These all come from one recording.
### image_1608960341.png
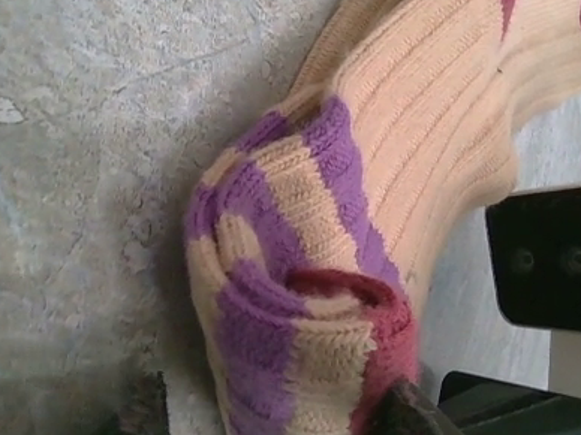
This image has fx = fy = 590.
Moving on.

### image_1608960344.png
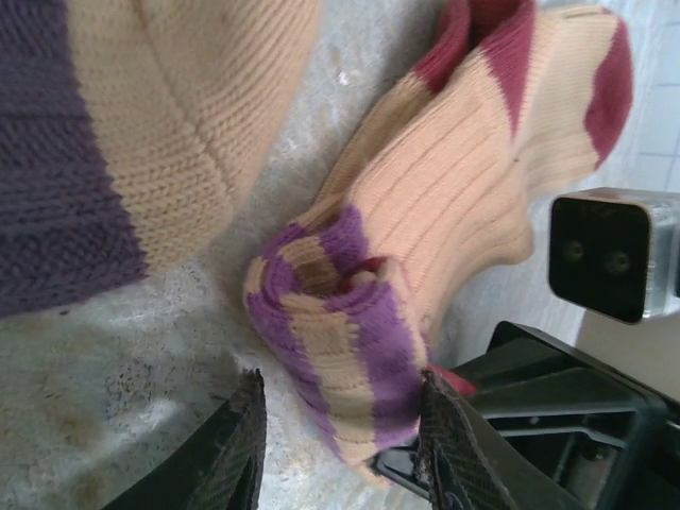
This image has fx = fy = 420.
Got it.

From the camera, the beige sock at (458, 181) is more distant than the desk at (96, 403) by 5.0 cm.
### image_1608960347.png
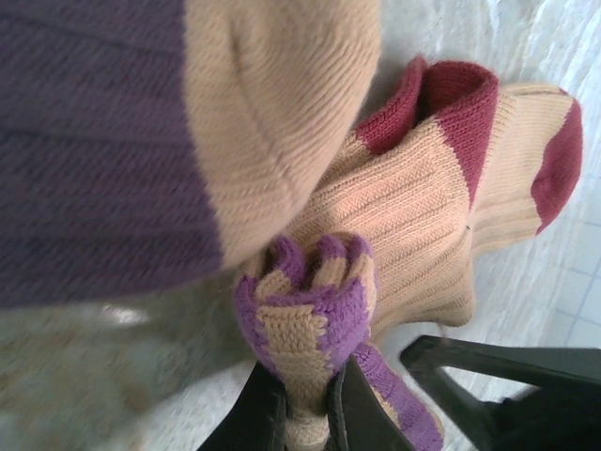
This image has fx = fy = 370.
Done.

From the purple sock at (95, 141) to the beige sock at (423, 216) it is 8.0 cm.
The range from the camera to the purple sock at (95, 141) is 4.9 cm.
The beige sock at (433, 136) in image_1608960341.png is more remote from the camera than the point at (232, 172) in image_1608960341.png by 4.2 cm.
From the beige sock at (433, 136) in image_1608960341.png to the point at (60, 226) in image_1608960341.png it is 8.8 cm.
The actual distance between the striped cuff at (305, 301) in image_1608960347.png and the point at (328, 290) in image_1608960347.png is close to 0.5 cm.
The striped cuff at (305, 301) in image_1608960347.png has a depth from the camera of 6.9 cm.
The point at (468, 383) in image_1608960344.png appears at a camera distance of 13.6 cm.
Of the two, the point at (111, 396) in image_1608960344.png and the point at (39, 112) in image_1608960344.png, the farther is the point at (111, 396) in image_1608960344.png.
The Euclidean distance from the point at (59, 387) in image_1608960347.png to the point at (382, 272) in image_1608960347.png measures 8.0 cm.
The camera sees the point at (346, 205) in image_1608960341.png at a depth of 10.2 cm.
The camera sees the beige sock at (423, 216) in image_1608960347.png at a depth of 10.0 cm.
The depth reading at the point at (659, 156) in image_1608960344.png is 48.7 cm.
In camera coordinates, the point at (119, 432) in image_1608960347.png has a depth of 7.9 cm.
